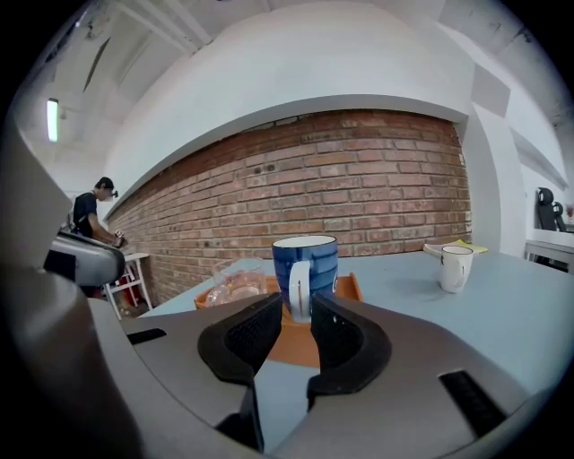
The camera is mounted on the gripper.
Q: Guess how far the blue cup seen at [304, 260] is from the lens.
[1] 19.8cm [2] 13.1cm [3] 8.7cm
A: 2
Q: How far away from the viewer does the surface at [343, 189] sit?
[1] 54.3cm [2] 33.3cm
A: 1
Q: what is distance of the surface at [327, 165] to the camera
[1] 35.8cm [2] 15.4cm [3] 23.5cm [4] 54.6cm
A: 4
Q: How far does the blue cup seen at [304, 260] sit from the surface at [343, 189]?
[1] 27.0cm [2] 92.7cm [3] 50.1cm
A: 3
